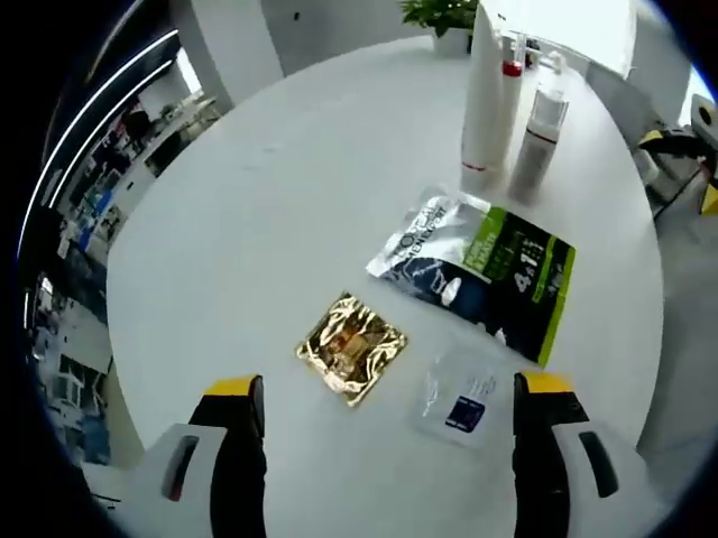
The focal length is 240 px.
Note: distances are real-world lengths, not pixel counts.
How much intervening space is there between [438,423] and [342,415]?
0.216 feet

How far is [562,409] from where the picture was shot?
6.1cm

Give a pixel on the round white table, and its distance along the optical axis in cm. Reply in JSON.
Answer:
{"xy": [282, 191], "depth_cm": 25.8}

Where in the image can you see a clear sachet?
(463,398)

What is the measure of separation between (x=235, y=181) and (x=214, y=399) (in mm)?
341

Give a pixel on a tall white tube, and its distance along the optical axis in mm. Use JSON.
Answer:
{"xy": [482, 101], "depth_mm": 124}

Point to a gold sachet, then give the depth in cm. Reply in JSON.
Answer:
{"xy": [351, 346], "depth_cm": 16.6}

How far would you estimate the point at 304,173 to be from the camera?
10.53 inches

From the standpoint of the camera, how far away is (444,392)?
142mm

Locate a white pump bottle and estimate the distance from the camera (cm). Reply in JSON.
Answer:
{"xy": [536, 141], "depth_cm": 13.6}

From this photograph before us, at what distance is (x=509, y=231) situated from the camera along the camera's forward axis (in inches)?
7.30

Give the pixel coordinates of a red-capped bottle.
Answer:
[513, 68]

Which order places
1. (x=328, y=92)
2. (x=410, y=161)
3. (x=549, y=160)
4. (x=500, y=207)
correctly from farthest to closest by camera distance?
(x=328, y=92) → (x=410, y=161) → (x=500, y=207) → (x=549, y=160)

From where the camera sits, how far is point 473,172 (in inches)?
7.58

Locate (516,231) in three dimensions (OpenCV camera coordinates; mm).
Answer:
(120, -39, 185)

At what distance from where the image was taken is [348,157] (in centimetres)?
26.8

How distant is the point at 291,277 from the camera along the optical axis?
200 millimetres

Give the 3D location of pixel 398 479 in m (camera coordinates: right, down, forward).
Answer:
(0.012, 0.139, 0.118)

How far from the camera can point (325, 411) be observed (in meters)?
0.146

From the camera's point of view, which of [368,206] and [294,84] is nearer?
[368,206]

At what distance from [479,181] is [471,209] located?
0.032m

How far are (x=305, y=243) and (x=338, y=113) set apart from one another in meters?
0.286

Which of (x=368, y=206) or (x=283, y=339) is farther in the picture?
(x=368, y=206)
